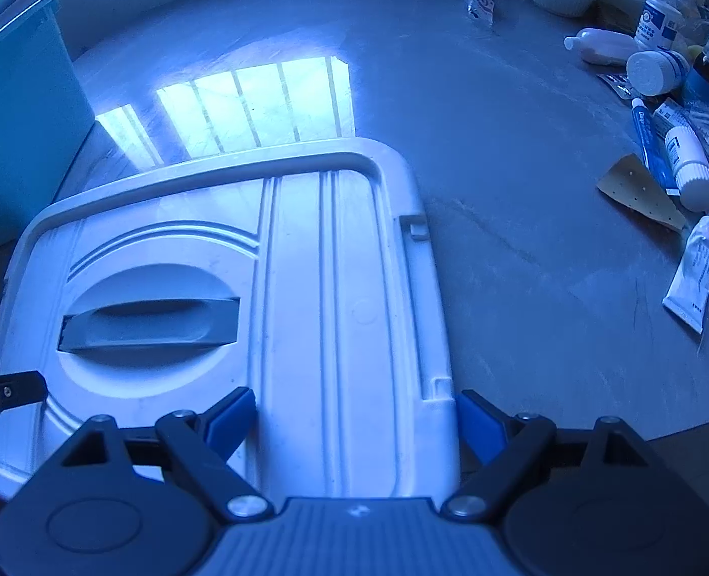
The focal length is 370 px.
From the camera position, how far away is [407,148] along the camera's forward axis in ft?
0.750

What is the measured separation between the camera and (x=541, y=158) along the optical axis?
21.7 cm

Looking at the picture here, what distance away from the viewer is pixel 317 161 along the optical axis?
19.1 cm

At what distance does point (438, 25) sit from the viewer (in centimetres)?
32.5

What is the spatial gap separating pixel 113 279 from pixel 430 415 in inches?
6.86

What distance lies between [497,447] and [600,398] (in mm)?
94

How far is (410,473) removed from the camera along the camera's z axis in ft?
0.391

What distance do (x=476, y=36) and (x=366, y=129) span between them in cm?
20.6

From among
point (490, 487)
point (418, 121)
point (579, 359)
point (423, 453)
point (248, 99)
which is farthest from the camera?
point (248, 99)

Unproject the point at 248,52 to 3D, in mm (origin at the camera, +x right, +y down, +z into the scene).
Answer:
(-113, -254, 331)

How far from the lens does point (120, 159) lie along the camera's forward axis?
27.1cm

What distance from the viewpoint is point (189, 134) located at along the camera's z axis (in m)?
0.267

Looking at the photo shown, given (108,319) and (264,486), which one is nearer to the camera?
(264,486)

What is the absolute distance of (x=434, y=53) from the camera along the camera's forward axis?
29.0 centimetres

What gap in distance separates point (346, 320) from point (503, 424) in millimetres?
79

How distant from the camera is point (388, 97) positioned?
0.259 m

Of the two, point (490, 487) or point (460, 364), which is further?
point (460, 364)

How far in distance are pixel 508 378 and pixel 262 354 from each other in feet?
0.356

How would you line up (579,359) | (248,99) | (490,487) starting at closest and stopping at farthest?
1. (490,487)
2. (579,359)
3. (248,99)

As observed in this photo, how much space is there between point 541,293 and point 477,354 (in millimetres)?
49

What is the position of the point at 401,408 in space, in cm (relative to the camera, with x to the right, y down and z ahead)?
(1.7, 4.5, 13.3)

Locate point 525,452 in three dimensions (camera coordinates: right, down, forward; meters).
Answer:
(0.037, 0.035, 0.069)

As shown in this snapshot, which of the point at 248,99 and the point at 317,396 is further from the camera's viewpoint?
the point at 248,99
